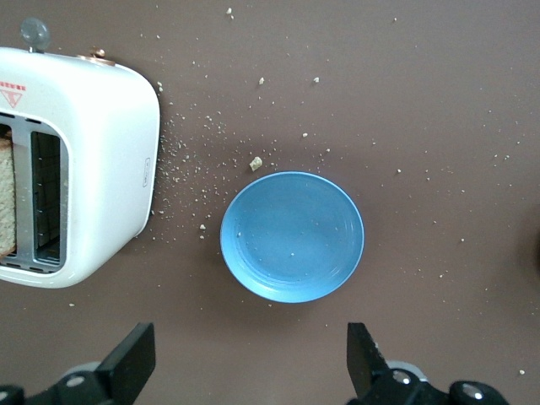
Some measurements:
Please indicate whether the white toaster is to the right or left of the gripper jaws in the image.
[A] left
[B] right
[A] left
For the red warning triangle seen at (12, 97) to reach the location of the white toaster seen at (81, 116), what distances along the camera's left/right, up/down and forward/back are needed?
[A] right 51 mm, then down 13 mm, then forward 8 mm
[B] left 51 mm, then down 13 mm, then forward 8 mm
[A] right 51 mm, then down 13 mm, then forward 8 mm
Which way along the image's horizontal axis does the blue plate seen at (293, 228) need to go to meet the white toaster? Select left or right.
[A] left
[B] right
[A] left
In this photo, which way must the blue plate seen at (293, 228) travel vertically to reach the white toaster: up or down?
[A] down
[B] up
[B] up
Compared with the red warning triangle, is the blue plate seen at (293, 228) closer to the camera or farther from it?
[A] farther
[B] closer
[A] farther
